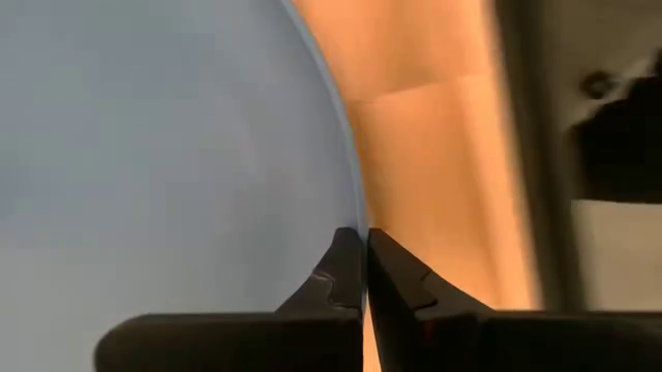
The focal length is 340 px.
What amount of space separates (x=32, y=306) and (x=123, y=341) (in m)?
0.142

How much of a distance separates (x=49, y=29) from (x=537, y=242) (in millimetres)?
191

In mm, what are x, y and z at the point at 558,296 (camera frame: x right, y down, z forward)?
(84, 40, 124)

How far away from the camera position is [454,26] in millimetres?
116

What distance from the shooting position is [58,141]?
0.125 meters

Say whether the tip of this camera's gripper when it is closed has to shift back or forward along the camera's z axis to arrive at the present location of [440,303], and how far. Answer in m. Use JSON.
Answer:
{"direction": "back", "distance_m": 0.048}

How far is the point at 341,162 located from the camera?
0.382 feet

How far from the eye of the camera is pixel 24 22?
11.7 cm

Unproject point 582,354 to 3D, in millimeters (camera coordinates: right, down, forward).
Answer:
(28, 18, 37)

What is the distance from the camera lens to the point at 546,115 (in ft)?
0.389

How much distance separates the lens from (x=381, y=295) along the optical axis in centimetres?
8.0

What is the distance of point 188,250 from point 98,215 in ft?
0.124

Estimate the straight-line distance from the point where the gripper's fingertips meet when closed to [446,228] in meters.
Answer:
0.035

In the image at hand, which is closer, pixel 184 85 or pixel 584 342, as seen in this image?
pixel 584 342

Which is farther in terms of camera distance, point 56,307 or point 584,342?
point 56,307

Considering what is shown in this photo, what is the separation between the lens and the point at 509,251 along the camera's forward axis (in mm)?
124

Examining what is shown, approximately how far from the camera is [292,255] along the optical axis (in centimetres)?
12.4

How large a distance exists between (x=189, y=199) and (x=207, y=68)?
48 mm

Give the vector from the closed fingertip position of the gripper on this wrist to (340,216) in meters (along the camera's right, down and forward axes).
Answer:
(-0.008, -0.009, 0.009)

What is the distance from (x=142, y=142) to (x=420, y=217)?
0.352 ft

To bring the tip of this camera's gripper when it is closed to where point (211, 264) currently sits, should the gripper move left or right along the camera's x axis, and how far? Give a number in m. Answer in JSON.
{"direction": "left", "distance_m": 0.057}

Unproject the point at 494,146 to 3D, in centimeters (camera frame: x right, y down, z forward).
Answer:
(5.8, -1.5, 12.0)

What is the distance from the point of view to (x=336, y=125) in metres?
0.114

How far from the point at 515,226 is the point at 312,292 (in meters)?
0.091
